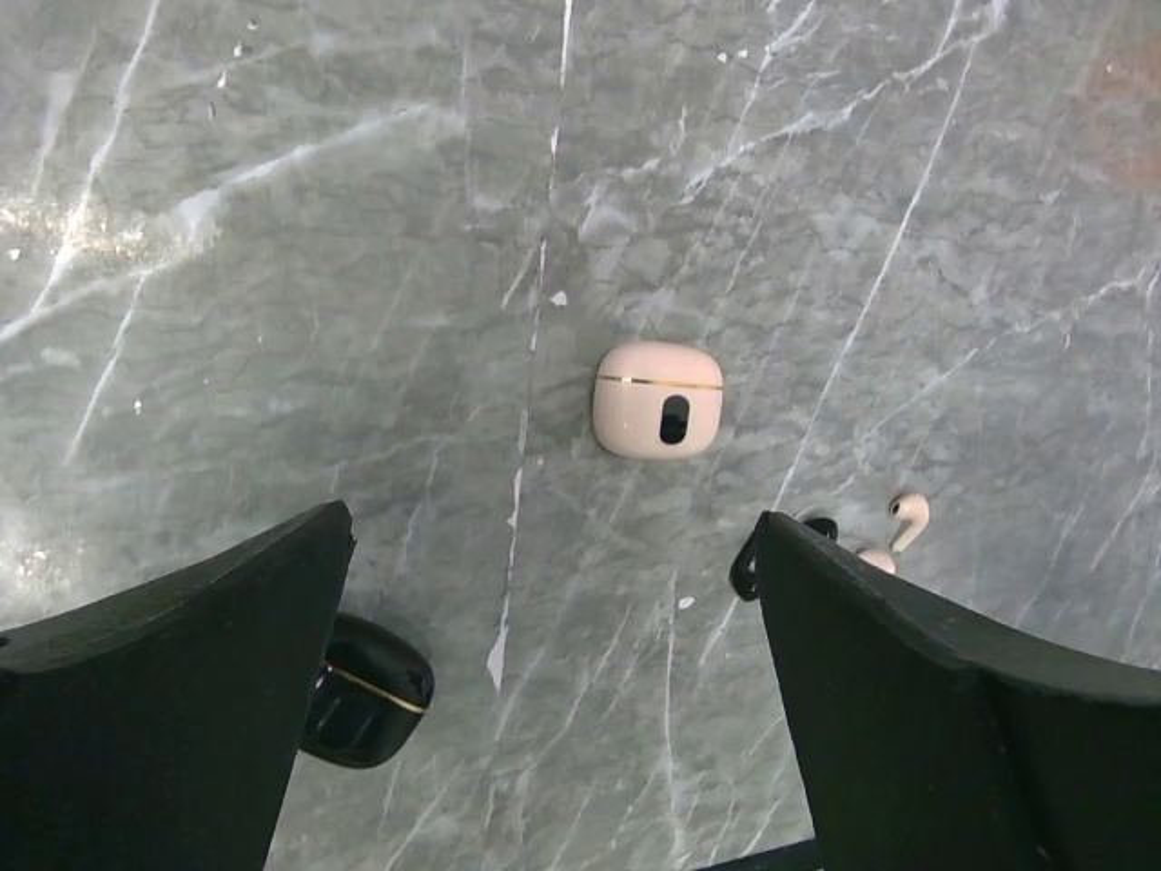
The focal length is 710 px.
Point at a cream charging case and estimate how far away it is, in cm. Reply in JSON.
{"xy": [659, 389], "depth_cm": 26.2}
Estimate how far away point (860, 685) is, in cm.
9.2
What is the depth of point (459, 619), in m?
0.265
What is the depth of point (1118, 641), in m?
0.486
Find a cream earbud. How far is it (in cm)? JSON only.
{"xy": [913, 508], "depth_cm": 35.5}
